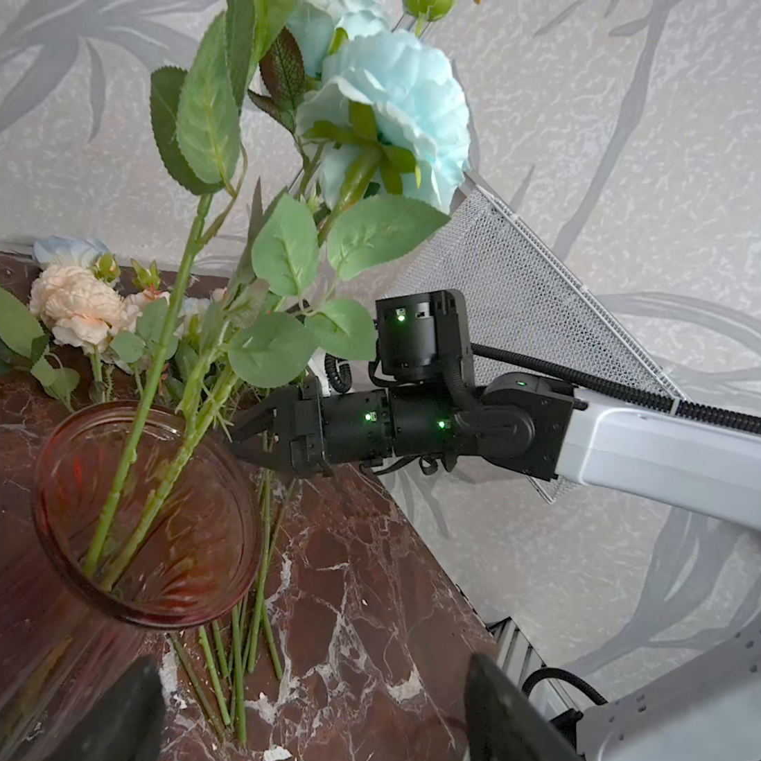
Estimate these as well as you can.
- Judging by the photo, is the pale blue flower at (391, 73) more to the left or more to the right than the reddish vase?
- right
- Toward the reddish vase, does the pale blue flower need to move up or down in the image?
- down
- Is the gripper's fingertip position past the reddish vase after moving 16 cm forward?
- yes
